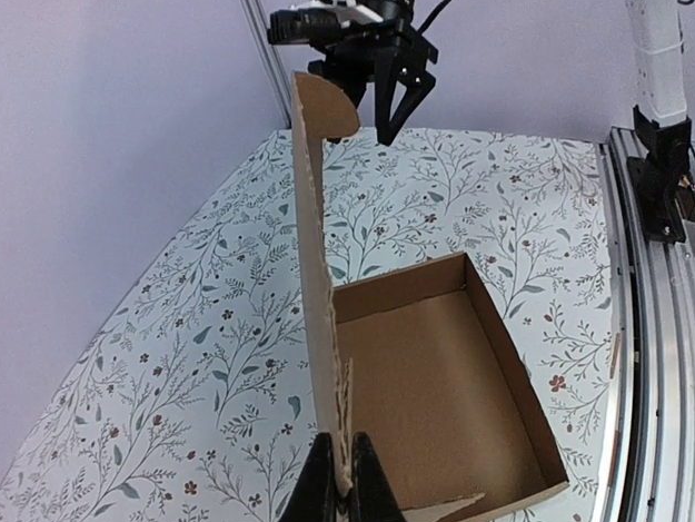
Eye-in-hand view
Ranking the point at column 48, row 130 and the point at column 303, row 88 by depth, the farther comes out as the point at column 48, row 130.
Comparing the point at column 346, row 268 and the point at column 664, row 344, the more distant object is the point at column 346, row 268.
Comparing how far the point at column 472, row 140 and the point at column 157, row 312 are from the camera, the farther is the point at column 472, row 140.
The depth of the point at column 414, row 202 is 57 cm.
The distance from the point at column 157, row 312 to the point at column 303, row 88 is 44 cm.
